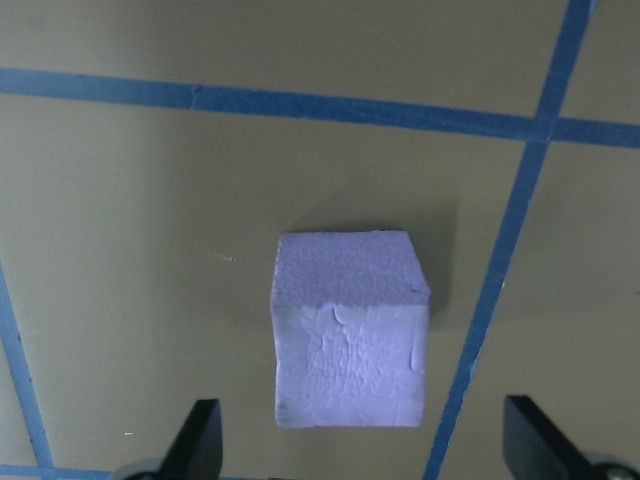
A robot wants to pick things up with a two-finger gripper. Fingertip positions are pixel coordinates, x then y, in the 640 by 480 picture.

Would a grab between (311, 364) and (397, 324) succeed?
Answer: No

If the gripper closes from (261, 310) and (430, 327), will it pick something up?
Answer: Yes

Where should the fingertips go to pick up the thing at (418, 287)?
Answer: [[254, 324], [438, 321]]

